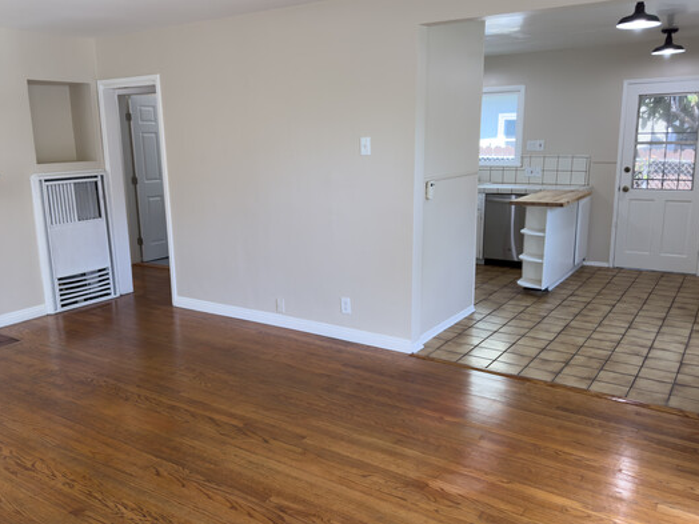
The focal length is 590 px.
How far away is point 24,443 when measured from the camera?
9.28ft

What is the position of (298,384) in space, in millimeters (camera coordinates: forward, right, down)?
(3537, -310, 737)

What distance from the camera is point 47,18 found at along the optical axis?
164 inches

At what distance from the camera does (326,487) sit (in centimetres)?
249

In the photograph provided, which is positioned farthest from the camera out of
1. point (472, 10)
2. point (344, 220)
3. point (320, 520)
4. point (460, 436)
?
point (344, 220)

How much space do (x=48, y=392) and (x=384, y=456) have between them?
2057mm

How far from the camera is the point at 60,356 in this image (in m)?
4.00

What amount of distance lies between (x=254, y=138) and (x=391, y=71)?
1.23 metres

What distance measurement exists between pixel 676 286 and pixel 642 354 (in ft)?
7.24

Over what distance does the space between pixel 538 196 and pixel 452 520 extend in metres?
4.07

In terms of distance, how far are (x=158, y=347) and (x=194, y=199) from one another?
4.43 ft

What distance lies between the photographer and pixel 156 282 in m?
6.14

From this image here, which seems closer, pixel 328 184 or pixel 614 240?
pixel 328 184

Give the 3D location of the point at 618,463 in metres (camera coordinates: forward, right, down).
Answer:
(2.68, 1.19, 0.90)

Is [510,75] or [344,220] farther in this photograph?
[510,75]

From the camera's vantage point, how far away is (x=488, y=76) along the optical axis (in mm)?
7042

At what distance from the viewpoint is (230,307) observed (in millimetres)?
4928

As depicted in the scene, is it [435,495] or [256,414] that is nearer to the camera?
[435,495]

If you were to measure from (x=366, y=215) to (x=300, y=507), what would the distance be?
2.18 metres

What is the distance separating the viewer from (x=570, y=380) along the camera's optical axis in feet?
11.7

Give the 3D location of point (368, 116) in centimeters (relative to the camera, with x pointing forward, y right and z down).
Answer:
(392, 12, -95)

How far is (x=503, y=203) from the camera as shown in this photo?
658 cm

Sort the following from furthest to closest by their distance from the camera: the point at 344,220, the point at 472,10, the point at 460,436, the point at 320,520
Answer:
the point at 344,220 → the point at 472,10 → the point at 460,436 → the point at 320,520
